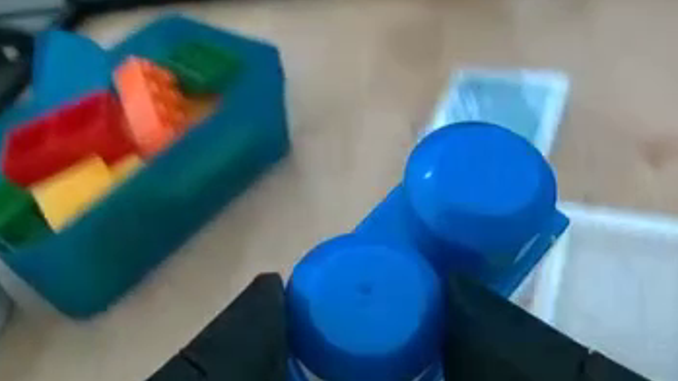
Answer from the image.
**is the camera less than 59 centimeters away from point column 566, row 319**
Yes.

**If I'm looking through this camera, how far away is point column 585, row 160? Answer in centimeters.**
I'd say 34.2 centimeters.

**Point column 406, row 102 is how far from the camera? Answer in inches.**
That's 16.0 inches.

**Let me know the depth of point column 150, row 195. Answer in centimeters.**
The camera is 31.0 centimeters from point column 150, row 195.

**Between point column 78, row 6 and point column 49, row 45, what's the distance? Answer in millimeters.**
About 273 millimeters.

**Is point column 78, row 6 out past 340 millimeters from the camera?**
Yes.

